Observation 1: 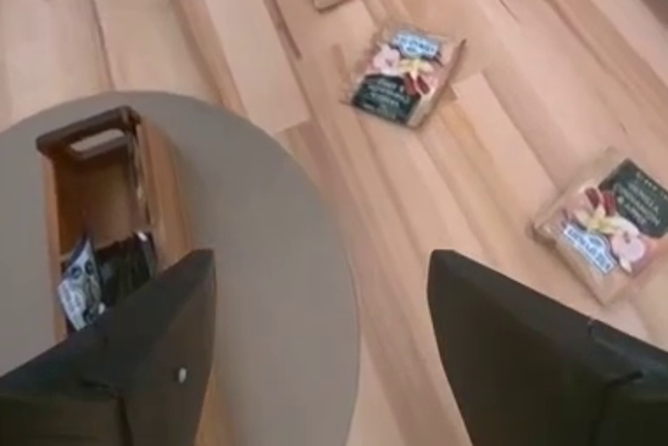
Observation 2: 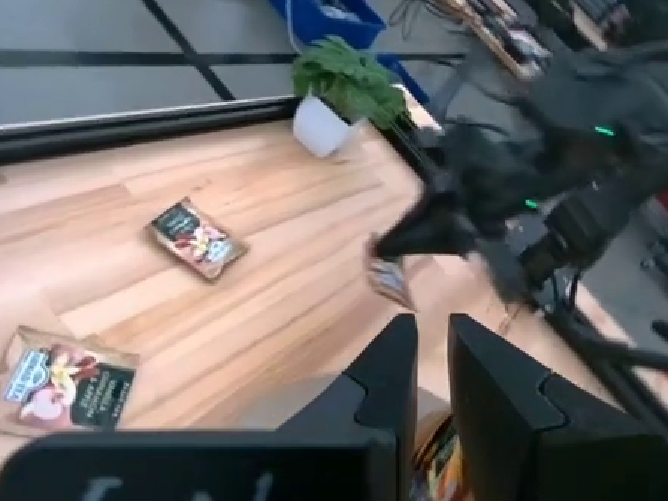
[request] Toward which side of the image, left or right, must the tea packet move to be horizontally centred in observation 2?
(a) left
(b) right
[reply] (b) right
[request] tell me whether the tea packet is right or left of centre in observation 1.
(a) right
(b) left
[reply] (a) right
